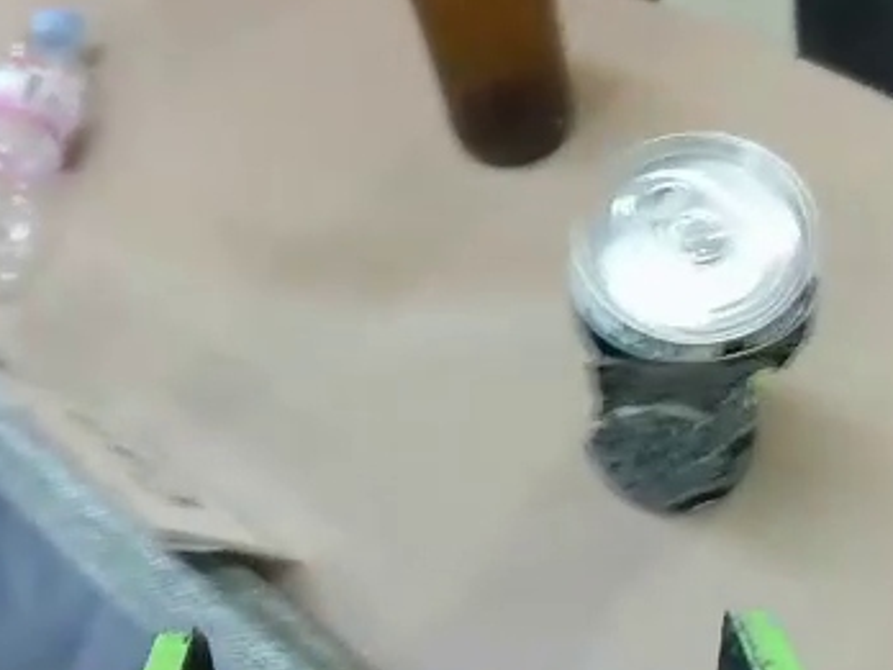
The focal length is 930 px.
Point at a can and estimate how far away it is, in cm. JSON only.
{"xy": [699, 265], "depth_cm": 19.8}
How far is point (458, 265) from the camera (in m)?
0.365
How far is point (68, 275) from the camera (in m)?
0.413
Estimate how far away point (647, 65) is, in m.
0.387
